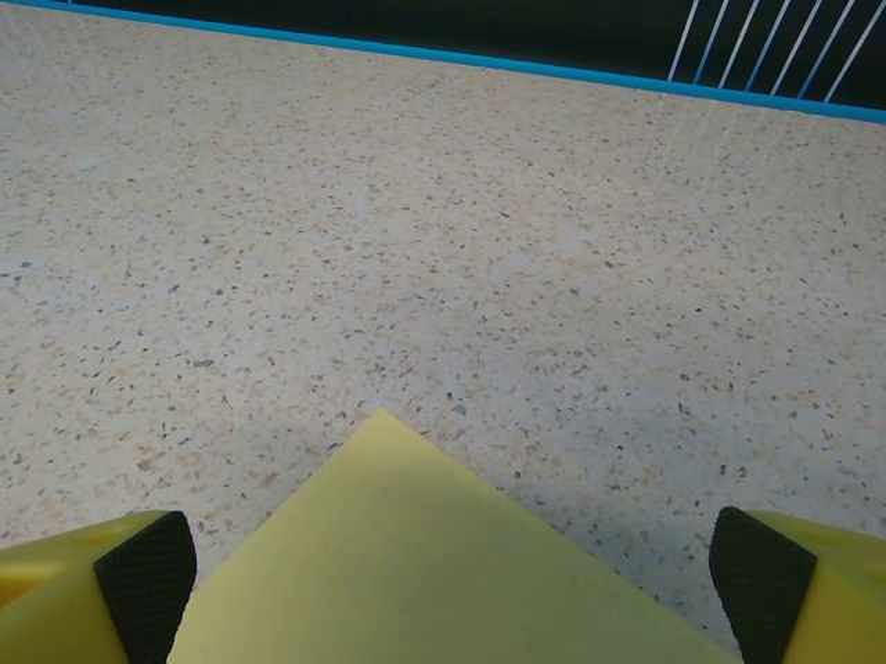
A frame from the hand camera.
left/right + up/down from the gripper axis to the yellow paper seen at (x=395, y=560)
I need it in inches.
0.7 in to the left; 2.5 in down.
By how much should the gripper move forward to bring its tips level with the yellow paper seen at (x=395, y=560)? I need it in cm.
Approximately 5.1 cm.
